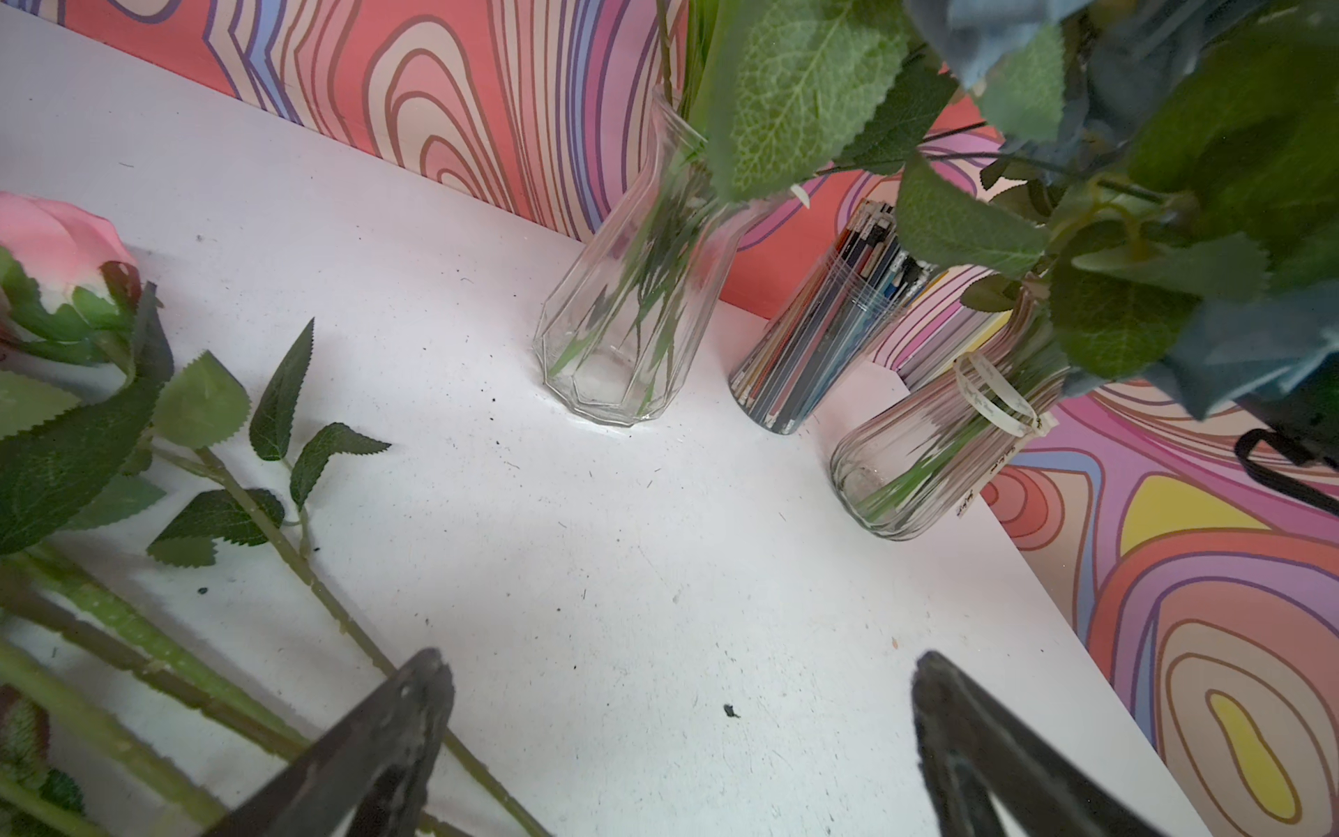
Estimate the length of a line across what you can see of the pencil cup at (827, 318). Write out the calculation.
Actual size ~ 7.4 cm
Opposite edges: (797, 293), (867, 352)
Apparent size = sqrt((867 - 797)**2 + (352 - 293)**2) = 92 px
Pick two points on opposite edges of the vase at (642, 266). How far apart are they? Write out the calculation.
Actual size ~ 8.4 cm
Opposite edges: (592, 240), (714, 303)
Apparent size = sqrt((714 - 592)**2 + (303 - 240)**2) = 137 px
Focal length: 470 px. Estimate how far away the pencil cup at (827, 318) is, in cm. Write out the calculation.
Distance from the camera = focal length * actual size / apparent size = 470 * 7.4 / 92 = 37.8 cm
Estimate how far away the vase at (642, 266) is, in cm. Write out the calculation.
Distance from the camera = focal length * actual size / apparent size = 470 * 8.4 / 137 = 28.8 cm
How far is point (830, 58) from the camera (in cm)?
10.1
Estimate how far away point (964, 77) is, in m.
0.105
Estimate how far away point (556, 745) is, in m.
0.198
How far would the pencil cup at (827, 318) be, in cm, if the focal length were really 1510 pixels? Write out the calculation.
Distance from the camera = focal length * actual size / apparent size = 1510 * 7.4 / 92 = 121.5 cm
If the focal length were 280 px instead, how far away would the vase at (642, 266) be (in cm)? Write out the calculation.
Distance from the camera = focal length * actual size / apparent size = 280 * 8.4 / 137 = 17.2 cm
